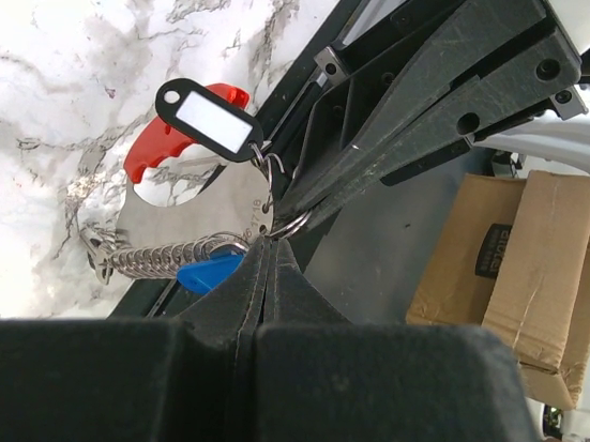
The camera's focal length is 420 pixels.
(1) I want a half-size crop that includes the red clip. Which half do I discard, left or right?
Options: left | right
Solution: right
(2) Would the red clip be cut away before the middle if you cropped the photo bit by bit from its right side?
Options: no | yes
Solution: no
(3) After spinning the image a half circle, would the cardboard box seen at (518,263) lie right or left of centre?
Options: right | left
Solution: left
